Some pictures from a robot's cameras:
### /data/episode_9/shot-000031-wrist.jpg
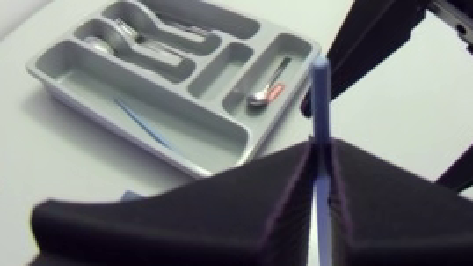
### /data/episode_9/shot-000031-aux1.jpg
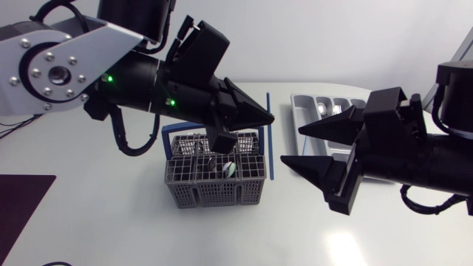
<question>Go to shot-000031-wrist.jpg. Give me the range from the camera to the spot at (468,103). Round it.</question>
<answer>Somewhere near 51 centimetres.</answer>
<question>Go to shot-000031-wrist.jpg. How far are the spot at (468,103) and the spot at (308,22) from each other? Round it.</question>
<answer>Just about 31 centimetres.</answer>
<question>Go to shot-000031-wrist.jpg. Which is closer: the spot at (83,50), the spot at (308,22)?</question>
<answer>The spot at (83,50) is closer.</answer>
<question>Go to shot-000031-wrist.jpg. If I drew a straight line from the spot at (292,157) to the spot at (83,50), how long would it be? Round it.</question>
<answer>Roughly 54 centimetres in a straight line.</answer>
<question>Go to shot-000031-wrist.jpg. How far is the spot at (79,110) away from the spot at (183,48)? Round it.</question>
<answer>Best guess: 20 centimetres.</answer>
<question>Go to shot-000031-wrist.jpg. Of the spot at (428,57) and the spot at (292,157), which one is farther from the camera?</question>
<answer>The spot at (428,57) is the more distant one.</answer>
